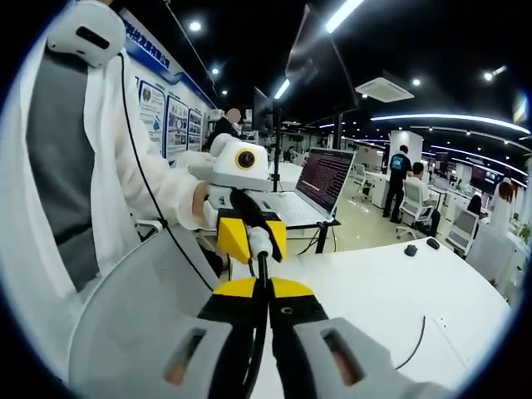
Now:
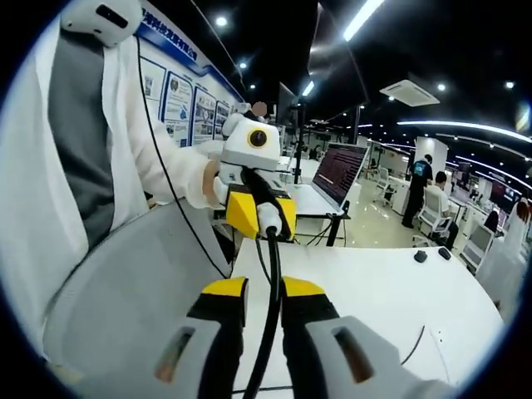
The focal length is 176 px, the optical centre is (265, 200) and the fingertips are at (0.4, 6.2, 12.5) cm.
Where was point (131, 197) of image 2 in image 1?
[116, 224]
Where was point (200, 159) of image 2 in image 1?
[190, 181]
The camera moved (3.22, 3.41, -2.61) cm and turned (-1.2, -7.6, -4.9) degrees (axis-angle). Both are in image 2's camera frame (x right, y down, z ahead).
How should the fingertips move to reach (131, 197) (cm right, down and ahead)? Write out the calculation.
In image 1: (116, 224)
Lens distortion: too large to triangulate
Depth ≈ 23.5 cm
Right of the camera ≈ -22.7 cm
Down from the camera ≈ -0.5 cm
From the fingertips = (right, down, depth) - fingertips = (-22.7, -0.5, 23.5) - (0.4, 6.2, 12.5) = (-23.1, -6.7, 11.0) cm
Would the fingertips close on that exact spot? no
